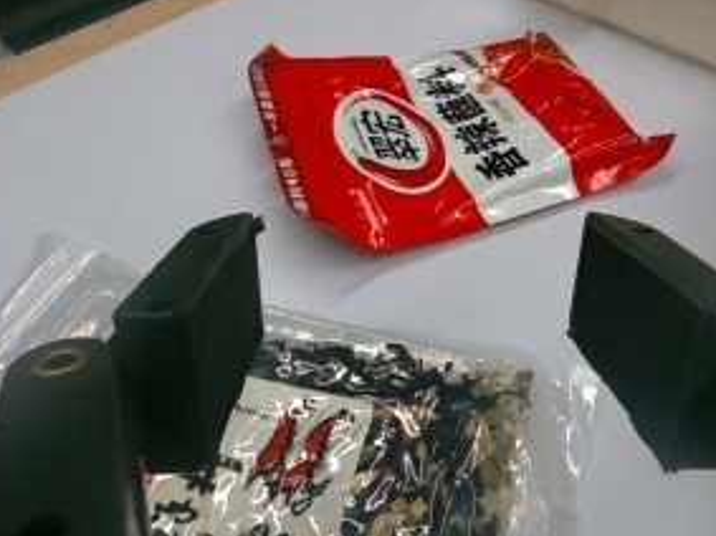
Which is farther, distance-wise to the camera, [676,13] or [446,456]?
[676,13]

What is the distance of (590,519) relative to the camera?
0.205 meters

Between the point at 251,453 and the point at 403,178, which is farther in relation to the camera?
the point at 403,178

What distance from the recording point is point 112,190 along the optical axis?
31.8 cm

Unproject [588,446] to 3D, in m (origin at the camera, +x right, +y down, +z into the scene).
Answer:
(0.095, 0.074, 0.221)

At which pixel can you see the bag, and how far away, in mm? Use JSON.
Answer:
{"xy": [380, 479], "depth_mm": 193}

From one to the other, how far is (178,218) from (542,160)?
20.2 centimetres

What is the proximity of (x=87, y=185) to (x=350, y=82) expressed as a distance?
167 millimetres

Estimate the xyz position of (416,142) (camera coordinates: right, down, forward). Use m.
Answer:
(0.035, -0.074, 0.326)

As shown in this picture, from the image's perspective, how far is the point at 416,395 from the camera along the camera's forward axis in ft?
0.716

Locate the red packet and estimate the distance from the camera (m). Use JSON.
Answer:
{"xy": [444, 132], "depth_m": 0.330}

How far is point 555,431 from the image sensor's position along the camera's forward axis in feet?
0.727

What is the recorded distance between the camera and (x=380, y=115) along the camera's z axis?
0.336 m

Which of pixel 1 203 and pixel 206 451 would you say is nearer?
pixel 206 451

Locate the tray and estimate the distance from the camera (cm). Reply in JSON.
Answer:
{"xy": [709, 13], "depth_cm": 34.3}

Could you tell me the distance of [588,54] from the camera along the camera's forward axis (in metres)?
0.386

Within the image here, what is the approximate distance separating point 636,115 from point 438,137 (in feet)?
0.436

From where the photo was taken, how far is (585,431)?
22.4 cm

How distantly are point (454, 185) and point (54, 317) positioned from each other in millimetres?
210

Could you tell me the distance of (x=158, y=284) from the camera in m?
0.083
